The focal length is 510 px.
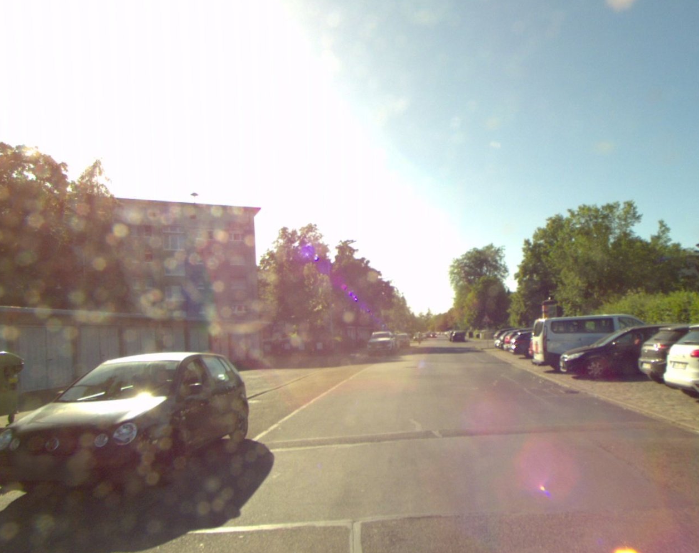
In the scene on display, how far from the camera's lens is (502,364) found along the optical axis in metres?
22.5

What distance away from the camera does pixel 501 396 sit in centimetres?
1203

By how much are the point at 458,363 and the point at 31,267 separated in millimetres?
26320

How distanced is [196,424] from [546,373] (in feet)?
47.6

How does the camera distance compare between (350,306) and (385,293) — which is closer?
(350,306)

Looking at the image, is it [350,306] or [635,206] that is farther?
[350,306]

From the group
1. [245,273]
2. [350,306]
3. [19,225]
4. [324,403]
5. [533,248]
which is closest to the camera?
[324,403]

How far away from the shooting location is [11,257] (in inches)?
1309

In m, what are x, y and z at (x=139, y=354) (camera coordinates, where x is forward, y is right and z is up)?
(23.99, -9.48, -3.67)

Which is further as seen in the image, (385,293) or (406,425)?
(385,293)

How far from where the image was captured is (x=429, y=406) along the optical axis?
10808 mm

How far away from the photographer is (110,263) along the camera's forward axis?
4912 centimetres

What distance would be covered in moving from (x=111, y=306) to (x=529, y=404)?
46.3m

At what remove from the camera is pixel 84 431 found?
540 cm

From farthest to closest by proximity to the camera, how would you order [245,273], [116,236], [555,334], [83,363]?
[245,273] > [116,236] > [83,363] > [555,334]

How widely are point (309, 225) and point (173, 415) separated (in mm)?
60485

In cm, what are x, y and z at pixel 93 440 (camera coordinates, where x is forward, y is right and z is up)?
(514, -252, -165)

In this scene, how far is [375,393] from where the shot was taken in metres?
13.9

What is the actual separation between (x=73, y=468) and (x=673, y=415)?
949 cm

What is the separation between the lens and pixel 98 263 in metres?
49.1

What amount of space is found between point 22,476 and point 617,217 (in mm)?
36087

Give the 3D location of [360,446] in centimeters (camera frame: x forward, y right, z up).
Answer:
(744, 18, -257)

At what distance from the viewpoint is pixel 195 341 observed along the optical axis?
2908cm
